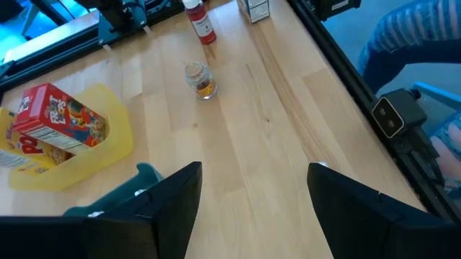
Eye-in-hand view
(1) how far left-right is the yellow tray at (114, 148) relative to the hand
I need it in centimetres. Return JSON. Count right as positive.
Solution: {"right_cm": -20.0}
(2) If we only count the gripper's forward direction, how far is the yellow tray from the fingertips? I need it in centimetres. Return JSON.
Solution: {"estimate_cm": 24.1}
